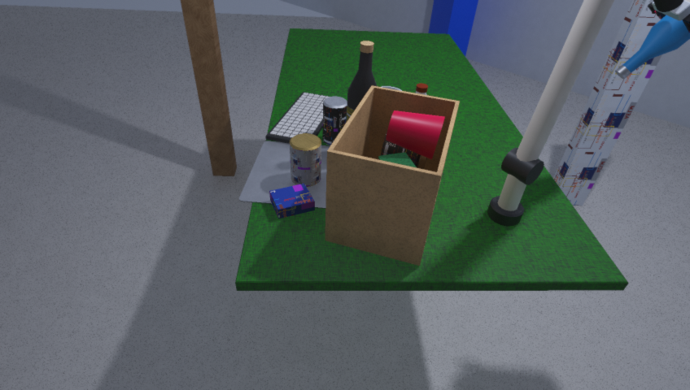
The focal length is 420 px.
Estimate the distance from the camera to the can at x=305, y=159. Reply in plain English.

The can at x=305, y=159 sits about 94.9 cm away.

Of the two, the bottle at x=657, y=44 and the cup at x=415, y=132, which one is farther back? Reply in plain English.

The bottle, it's more distant.

Roughly how far is the can at x=305, y=159 from the cup at x=415, y=132 in the actual scene? Reply in plain English.

Straight line: 27.1 cm.

Need the farther of pixel x=609, y=370 and pixel x=454, y=150 from the camera. Reply in plain English.

The more distant is pixel x=609, y=370.

